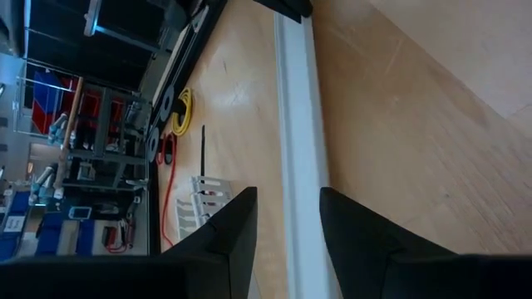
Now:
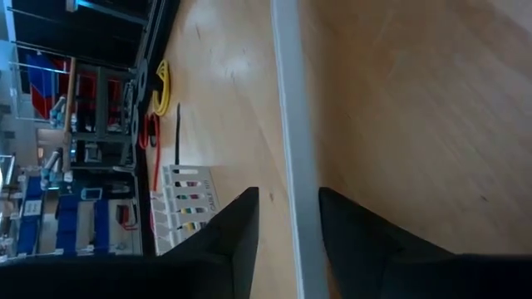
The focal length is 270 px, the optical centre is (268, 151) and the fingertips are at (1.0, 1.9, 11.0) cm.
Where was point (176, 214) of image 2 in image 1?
[203, 218]
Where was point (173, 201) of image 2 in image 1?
[200, 206]
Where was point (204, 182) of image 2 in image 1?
[225, 193]
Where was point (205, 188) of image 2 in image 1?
[226, 199]
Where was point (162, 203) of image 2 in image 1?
[185, 210]
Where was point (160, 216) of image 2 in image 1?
[183, 221]
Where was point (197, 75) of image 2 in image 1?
[221, 103]
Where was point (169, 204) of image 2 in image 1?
[197, 209]
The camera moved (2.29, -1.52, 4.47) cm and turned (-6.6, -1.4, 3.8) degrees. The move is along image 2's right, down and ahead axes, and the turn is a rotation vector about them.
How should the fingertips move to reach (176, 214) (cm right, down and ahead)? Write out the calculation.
In image 1: (203, 218)
Lens distortion: small
Corrected for the turn = (203, 218) rotated by (6.6, 1.4, -3.8) degrees = (215, 189)
Disparity in x = 215 − 176 = 39 px
Pixels from centre = 215 − 268 = -53 px
Depth = (focal length × move right − pixels from centre × move ahead) ÷ disparity = (270 × 2.29 − (-53) × 4.47) ÷ 39 = (618.3 − (-236.91)) ÷ 39 = 855.21 ÷ 39 = 21.9 cm
Right of the camera = (x − centre x) × depth ÷ focal length = (176 − 268) × 21.9 ÷ 270 = -7.5 cm
Down from the camera = (y − centre y) × depth ÷ focal length = (214 − 151) × 21.9 ÷ 270 = 5.1 cm
Offset = (right, down, depth) − fingertips = (-7.5, 5.1, 21.9) − (1.0, 1.9, 11.0) = (-8.5, 3.2, 10.9) cm
Would the fingertips close on that exact spot? no
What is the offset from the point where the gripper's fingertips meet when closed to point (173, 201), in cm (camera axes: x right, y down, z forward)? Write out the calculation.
In image 1: (200, 206)
Lens distortion: small
Corrected for the turn = (200, 206) rotated by (6.6, 1.4, -3.8) degrees = (211, 178)
Disparity in x = 211 − 173 = 38 px
Pixels from centre = 211 − 268 = -57 px
Depth = (focal length × move right − pixels from centre × move ahead) ÷ disparity = (270 × 2.29 − (-57) × 4.47) ÷ 38 = (618.3 − (-254.79)) ÷ 38 = 873.09 ÷ 38 = 23.0 cm
Right of the camera = (x − centre x) × depth ÷ focal length = (173 − 268) × 23.0 ÷ 270 = -8.1 cm
Down from the camera = (y − centre y) × depth ÷ focal length = (201 − 151) × 23.0 ÷ 270 = 4.3 cm
Offset = (right, down, depth) − fingertips = (-8.1, 4.3, 23.0) − (1.0, 1.9, 11.0) = (-9.1, 2.4, 12.0) cm
Would the fingertips close on that exact spot? no
